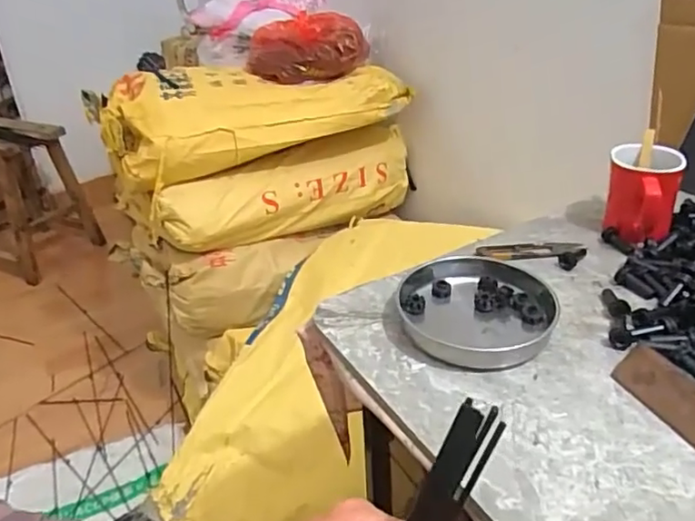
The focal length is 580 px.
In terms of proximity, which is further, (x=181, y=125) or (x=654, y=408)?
(x=181, y=125)

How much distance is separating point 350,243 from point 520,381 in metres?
0.775

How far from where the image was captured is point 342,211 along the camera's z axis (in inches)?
54.28

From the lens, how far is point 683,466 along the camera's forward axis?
1.357ft

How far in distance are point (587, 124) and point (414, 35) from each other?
1.510ft

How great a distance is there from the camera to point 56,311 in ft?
7.096

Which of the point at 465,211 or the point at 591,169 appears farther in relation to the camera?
the point at 465,211

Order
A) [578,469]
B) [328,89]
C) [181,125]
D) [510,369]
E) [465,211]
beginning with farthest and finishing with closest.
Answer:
[465,211] > [328,89] > [181,125] > [510,369] > [578,469]

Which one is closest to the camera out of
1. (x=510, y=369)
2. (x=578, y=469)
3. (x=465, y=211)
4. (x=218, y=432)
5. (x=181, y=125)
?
(x=578, y=469)

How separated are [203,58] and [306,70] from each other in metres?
0.421

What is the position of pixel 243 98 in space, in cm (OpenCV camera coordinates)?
(-22.5, -35.3, 122.7)

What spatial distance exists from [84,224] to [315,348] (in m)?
2.411

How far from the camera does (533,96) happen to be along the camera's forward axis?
4.312ft

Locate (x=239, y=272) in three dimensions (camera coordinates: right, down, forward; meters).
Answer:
(-0.233, 0.022, 1.258)

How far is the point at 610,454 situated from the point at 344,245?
33.58 inches

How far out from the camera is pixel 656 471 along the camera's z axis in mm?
411

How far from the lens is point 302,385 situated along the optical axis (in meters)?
1.059

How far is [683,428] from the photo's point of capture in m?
0.436

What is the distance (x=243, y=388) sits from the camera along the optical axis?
1.101 metres

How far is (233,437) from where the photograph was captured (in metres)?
1.021

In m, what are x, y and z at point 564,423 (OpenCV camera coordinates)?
(0.161, 0.119, 0.450)

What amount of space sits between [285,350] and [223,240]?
0.908 feet

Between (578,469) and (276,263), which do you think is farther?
(276,263)
